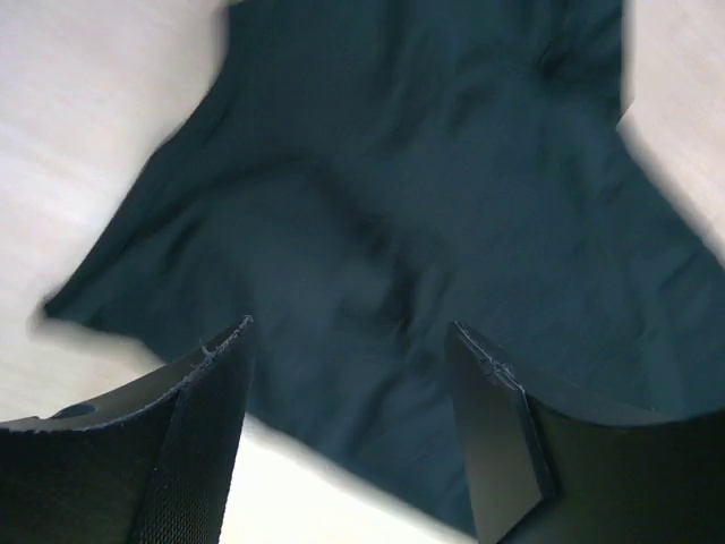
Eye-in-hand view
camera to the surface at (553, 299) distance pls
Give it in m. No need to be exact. 0.32 meters
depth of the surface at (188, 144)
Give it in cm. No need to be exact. 25 centimeters
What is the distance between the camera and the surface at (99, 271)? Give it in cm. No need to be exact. 26 centimeters
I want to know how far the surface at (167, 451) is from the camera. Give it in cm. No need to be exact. 8 centimeters
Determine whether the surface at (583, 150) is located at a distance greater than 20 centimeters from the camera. yep
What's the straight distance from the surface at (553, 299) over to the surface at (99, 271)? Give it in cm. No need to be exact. 30 centimeters
